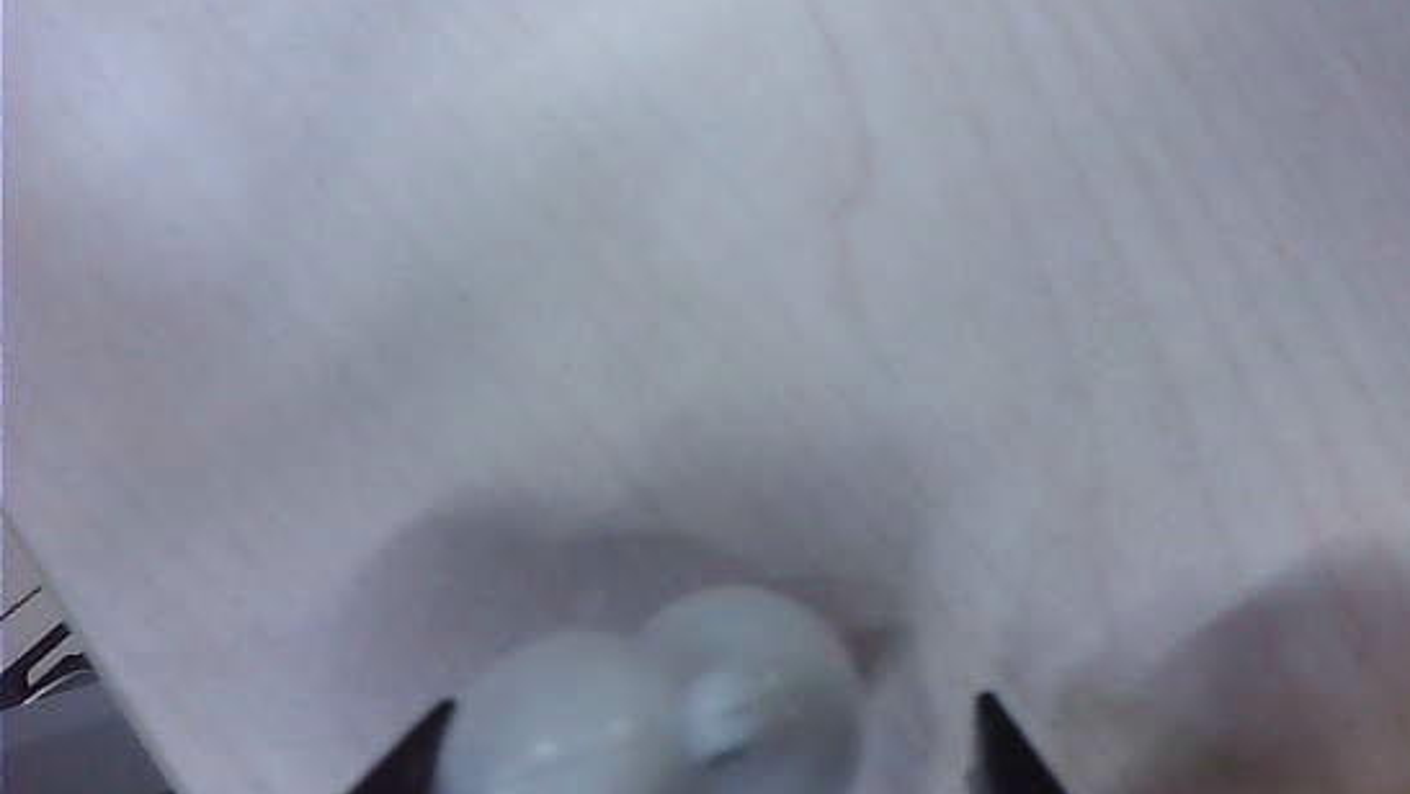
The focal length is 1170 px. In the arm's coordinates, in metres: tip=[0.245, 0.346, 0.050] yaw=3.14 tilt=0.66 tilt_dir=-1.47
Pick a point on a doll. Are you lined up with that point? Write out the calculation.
Doll: pixel (658, 754)
Where the gripper would land if lowered straight down: (730, 712)
Error right in the picture: about -0.004 m
Error up in the picture: about -0.001 m
Picture right, in the arm's axes = (cos(yaw), sin(yaw)) = (cos(3.14), sin(3.14)) = (-1.000, 0.002)
Picture up, in the arm's axes = (-sin(yaw), cos(yaw)) = (-0.002, -1.000)
Move = error right * picture right + error up * picture up = -0.004 * (-1.000, 0.002) + (-0.001) * (-0.002, -1.000) = (0.004, 0.001) m
Goal = tip + move = (0.245, 0.346) + (0.004, 0.001) = (0.249, 0.347) m
Distance to move = sqrt(0.004^2 + 0.001^2) = 0.004 m
Lined up (within 0.02 m)? 0.004 < 0.02, so yes
